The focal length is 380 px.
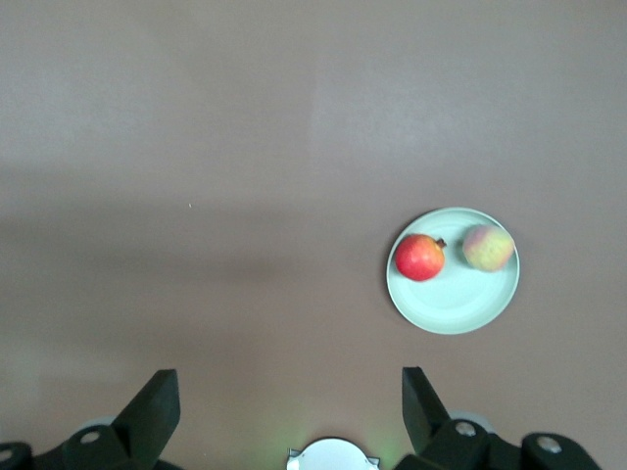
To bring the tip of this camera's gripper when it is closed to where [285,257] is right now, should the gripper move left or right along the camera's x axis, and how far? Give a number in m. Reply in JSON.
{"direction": "left", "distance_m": 0.044}

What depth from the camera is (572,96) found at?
0.603 m

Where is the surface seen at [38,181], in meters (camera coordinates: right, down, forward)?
(-0.503, -0.100, 0.681)

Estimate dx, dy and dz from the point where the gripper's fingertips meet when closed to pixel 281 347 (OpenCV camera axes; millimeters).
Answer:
(-54, 151, 557)

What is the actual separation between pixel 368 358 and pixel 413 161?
37.2 cm

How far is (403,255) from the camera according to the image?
617 mm

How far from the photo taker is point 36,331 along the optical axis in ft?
2.438

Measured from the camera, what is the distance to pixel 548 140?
0.619 metres

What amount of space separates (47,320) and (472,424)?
0.860m

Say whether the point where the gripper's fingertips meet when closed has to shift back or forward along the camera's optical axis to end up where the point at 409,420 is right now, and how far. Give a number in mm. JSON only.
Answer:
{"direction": "back", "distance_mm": 25}

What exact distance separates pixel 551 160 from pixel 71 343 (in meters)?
0.947

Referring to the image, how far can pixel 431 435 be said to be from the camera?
11.2cm

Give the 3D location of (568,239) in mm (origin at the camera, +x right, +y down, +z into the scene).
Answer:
(437, 5, 649)

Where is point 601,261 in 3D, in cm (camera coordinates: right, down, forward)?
(49.6, 4.4, 65.4)

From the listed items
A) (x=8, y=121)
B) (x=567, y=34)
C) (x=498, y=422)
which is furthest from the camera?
(x=498, y=422)

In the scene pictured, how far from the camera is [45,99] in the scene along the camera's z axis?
65.2cm

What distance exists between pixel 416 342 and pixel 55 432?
2.525 ft

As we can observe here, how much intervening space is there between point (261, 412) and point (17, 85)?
742 mm

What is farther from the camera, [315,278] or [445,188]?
[315,278]

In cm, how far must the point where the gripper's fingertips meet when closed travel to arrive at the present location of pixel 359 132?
53.1

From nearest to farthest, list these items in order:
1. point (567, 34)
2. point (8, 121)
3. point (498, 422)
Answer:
point (567, 34), point (8, 121), point (498, 422)

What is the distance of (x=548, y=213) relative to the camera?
25.30 inches

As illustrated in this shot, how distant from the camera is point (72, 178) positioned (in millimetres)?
676

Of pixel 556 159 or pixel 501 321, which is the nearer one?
pixel 556 159

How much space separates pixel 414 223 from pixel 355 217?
4.02 inches

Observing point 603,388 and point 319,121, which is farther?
point 603,388

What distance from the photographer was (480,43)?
0.595m
